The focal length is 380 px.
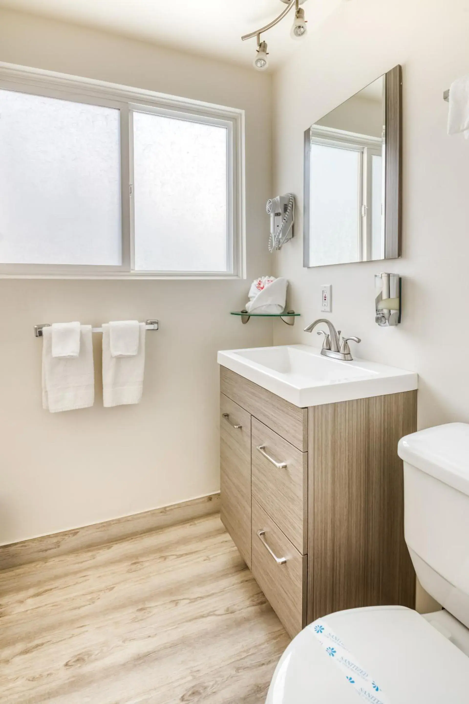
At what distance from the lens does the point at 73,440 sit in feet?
5.85

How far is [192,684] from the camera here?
1.16m

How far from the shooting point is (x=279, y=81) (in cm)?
198

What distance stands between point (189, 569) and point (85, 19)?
242 centimetres

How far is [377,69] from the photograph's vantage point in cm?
134

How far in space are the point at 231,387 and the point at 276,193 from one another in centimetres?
114

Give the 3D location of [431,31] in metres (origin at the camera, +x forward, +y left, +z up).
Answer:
(1.13, -0.59, 0.96)

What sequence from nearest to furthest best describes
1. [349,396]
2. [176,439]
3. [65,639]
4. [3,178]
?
[349,396] < [65,639] < [3,178] < [176,439]

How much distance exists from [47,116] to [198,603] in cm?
215

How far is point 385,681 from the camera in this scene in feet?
2.28

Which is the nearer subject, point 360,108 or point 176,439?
point 360,108

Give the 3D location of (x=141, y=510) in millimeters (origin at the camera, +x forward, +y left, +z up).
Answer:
(1946, 480, -815)

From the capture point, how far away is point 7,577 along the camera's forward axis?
5.42 ft

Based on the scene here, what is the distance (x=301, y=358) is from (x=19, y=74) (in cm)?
172

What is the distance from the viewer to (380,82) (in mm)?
1312

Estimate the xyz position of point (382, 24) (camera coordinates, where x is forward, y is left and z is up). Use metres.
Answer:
(1.31, -0.51, 1.13)

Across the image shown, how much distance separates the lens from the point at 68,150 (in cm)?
172

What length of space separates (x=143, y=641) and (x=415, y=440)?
1.16m

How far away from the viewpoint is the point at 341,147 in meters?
1.54

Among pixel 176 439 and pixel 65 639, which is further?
pixel 176 439

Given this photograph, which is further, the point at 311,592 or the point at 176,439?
the point at 176,439

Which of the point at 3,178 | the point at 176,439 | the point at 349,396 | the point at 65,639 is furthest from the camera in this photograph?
the point at 176,439

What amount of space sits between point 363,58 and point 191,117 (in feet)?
2.93
